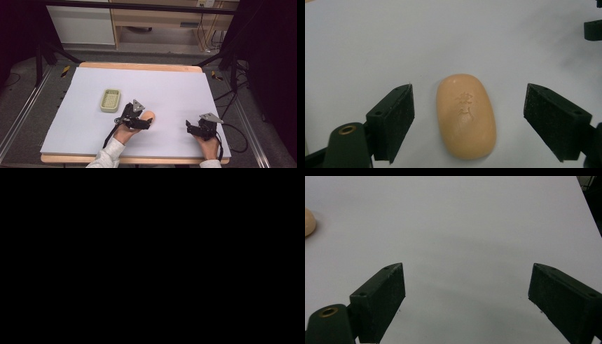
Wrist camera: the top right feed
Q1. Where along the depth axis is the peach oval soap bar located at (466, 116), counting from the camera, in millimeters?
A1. 145 millimeters or so.

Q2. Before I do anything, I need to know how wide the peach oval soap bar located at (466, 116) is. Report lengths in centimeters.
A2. Approximately 5.6 centimeters.

